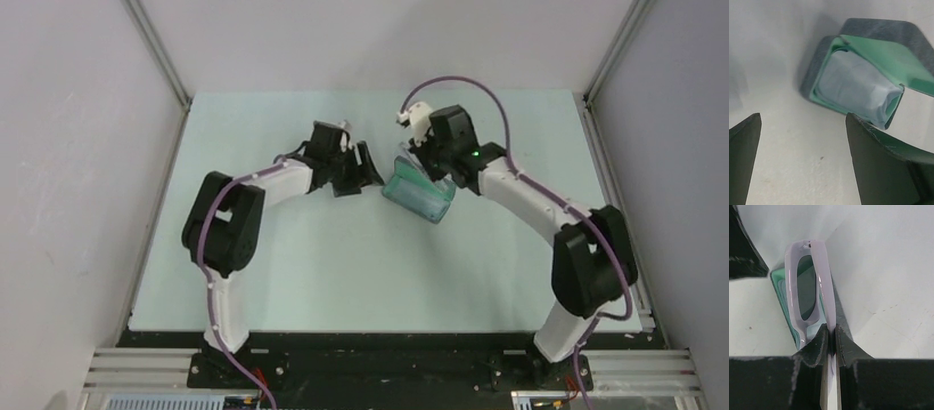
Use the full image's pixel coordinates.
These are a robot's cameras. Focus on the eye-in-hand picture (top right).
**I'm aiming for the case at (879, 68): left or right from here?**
The case at (879, 68)? right.

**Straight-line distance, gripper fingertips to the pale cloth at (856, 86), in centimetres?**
10.6 centimeters.

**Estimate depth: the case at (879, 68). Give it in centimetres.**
Maybe 22.5 centimeters.

